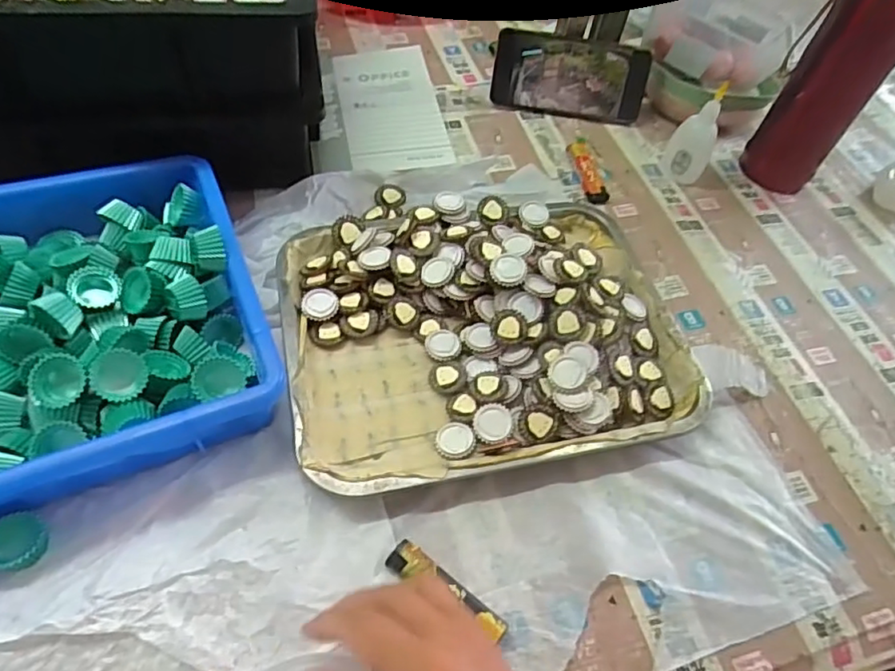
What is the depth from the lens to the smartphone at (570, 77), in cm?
65.1
